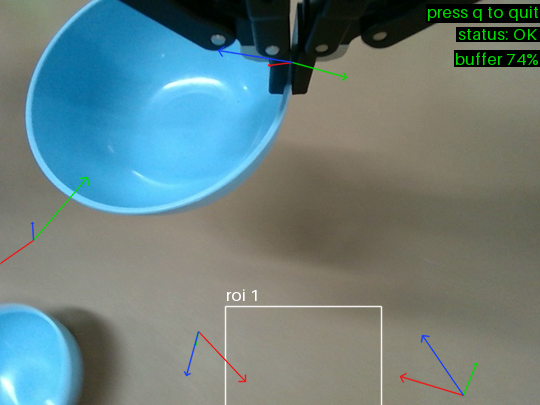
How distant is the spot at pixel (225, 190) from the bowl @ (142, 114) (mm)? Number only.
84
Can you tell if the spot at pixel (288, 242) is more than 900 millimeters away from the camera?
no
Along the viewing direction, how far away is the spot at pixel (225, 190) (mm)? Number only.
150
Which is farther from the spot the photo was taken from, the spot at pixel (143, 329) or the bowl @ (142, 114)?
spot at pixel (143, 329)
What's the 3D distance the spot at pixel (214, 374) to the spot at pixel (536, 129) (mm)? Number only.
454
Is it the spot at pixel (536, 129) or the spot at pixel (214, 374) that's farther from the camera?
spot at pixel (536, 129)
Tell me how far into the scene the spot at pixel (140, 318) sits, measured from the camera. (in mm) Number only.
342
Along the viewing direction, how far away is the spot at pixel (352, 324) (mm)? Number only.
320
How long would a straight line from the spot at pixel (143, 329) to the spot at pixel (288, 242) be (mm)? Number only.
176
